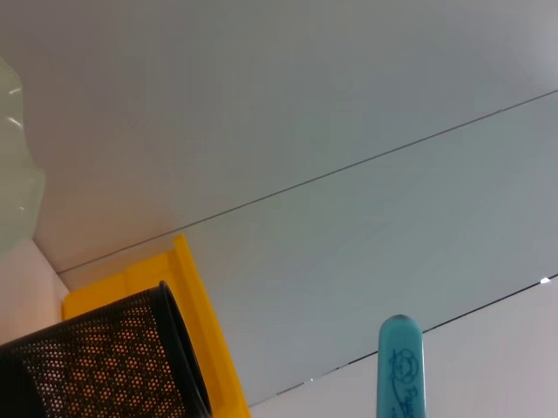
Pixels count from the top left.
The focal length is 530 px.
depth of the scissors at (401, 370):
0.208 m
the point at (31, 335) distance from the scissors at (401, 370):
0.194 m
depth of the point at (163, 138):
0.451 m
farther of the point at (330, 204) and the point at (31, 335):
the point at (330, 204)
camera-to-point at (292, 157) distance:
0.517 m
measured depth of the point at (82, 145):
0.429 m
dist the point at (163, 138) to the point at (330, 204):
0.210 m
